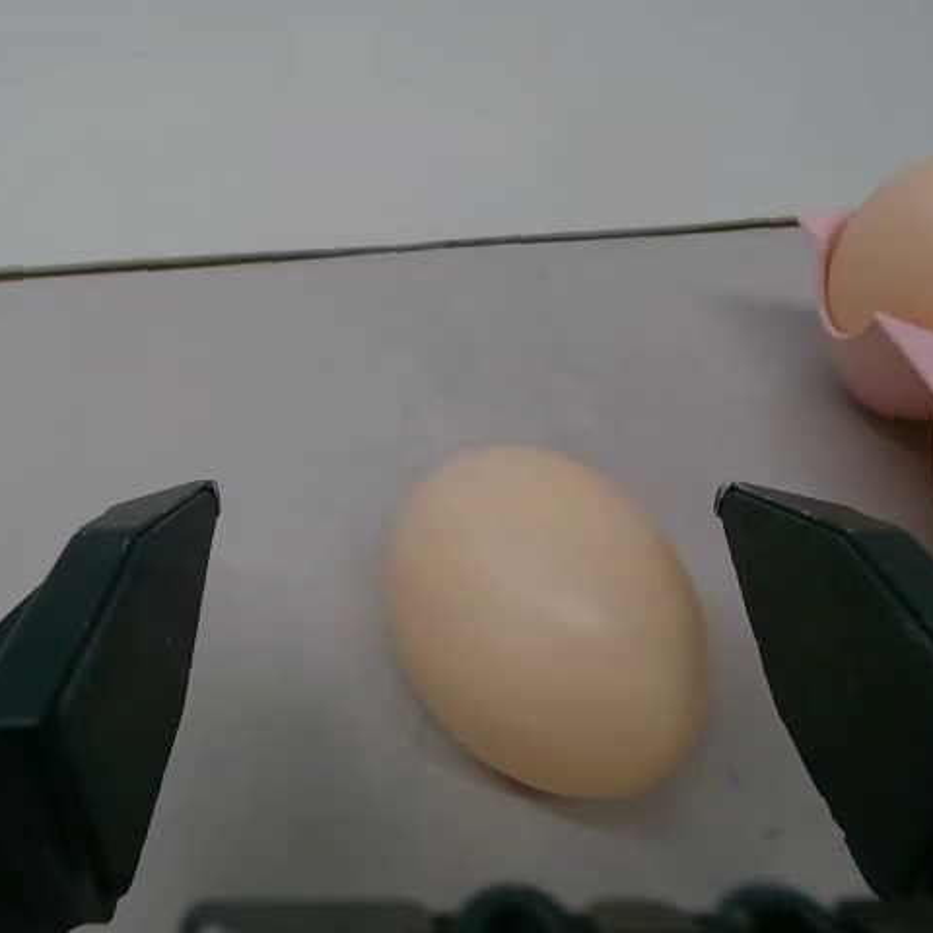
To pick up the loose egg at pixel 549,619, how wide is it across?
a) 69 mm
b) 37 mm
b

